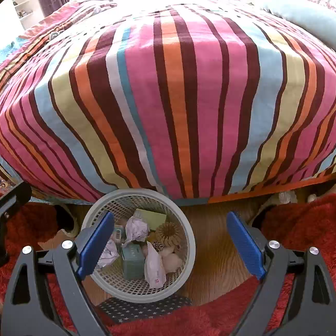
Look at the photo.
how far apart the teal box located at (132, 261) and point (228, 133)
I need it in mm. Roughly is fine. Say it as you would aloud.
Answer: Two hundred ninety-seven millimetres.
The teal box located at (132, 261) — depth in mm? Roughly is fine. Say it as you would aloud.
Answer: Two hundred eighty-eight millimetres.
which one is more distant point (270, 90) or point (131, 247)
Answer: Point (131, 247).
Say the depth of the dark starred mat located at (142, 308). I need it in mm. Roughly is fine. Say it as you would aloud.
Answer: Two hundred thirty-one millimetres.
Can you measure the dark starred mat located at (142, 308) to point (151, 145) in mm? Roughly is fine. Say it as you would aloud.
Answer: Three hundred sixteen millimetres.
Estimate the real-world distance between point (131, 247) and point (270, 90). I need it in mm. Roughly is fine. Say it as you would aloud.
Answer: Three hundred sixty-four millimetres.
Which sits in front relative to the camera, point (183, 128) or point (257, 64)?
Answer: Point (257, 64).
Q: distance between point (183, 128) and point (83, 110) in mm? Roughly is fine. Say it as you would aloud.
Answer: One hundred twenty-two millimetres.
